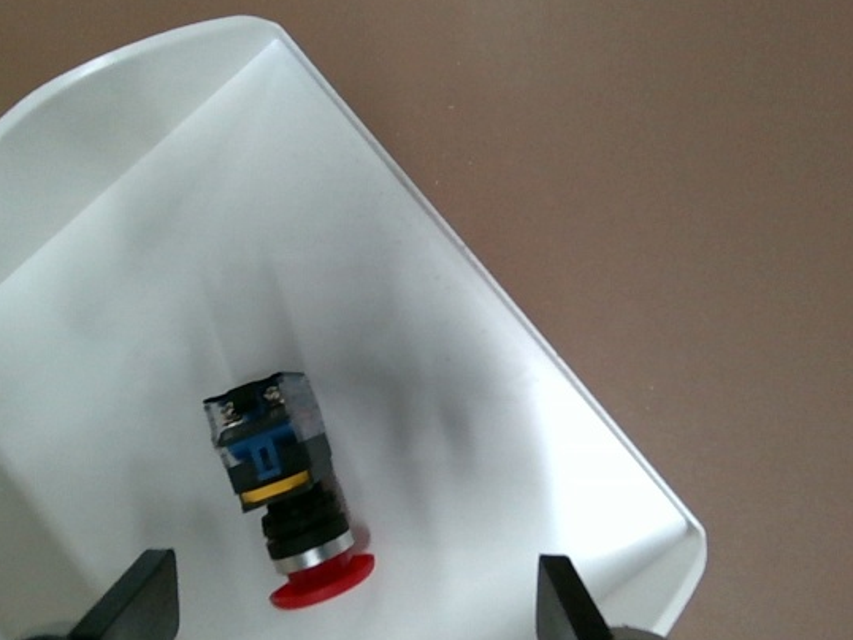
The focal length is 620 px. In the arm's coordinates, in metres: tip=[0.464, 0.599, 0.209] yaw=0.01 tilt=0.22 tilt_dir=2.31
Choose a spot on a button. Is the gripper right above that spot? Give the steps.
Button: pixel (284, 487)
Going straight down, the gripper lands at: (401, 511)
Error right in the picture ≈ -0.033 m
Error up in the picture ≈ 0.016 m
Picture right, in the arm's axes = (cos(yaw), sin(yaw)) = (cos(0.01), sin(0.01)) = (1.000, 0.010)
Picture up, in the arm's axes = (-sin(yaw), cos(yaw)) = (-0.010, 1.000)
Move = error right × picture right + error up × picture up = -0.033 × (1.000, 0.010) + 0.016 × (-0.010, 1.000) = (-0.033, 0.016) m
New position = tip + move = (0.464, 0.599) + (-0.033, 0.016) = (0.431, 0.615) m
Distance to move = √((-0.033)² + 0.016²) = 0.037 m
Lined up (within 0.02 m)? 0.037 ≥ 0.02, so no
